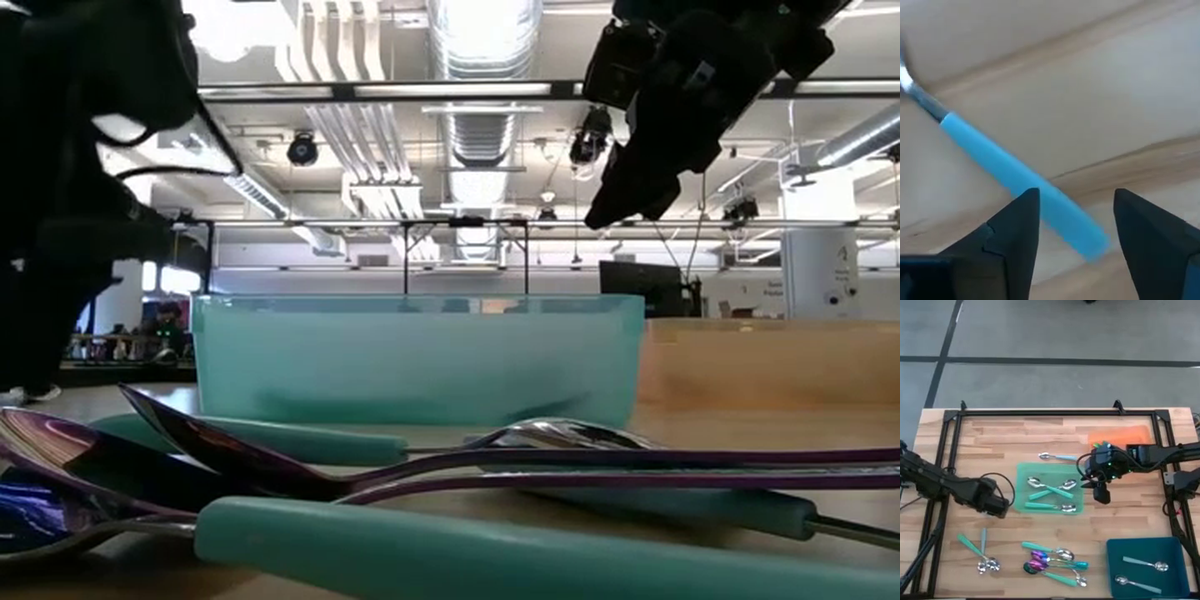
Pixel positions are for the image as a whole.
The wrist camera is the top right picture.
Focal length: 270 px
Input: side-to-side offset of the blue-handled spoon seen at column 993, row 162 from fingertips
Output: left 37 mm
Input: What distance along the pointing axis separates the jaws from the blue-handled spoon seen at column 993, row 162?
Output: 16 mm
